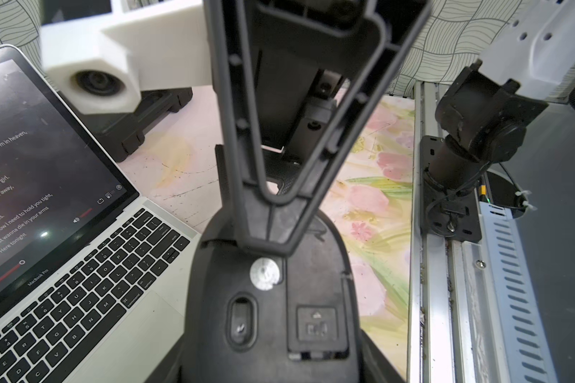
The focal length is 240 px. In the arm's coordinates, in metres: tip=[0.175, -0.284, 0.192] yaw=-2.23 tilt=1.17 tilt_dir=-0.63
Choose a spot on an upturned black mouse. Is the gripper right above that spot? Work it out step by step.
Upturned black mouse: at (267, 315)
Where the gripper would land: (271, 344)
Gap right in the image ≈ 0.001 m
Gap up in the image ≈ 0.002 m
Image right, in the arm's axes = (cos(yaw), sin(yaw)) = (cos(-2.23), sin(-2.23)) = (-0.612, -0.790)
Image up, in the arm's axes = (-sin(yaw), cos(yaw)) = (0.790, -0.612)
Move = gap right × image right + gap up × image up = 0.001 × (-0.612, -0.790) + 0.002 × (0.790, -0.612) = (0.001, -0.002) m
Goal = tip + move = (0.175, -0.284) + (0.001, -0.002) = (0.176, -0.286) m
Length of the move = √(0.001² + (-0.002)²) = 0.002 m
Lined up (within 0.02 m)? 0.002 < 0.02, so yes
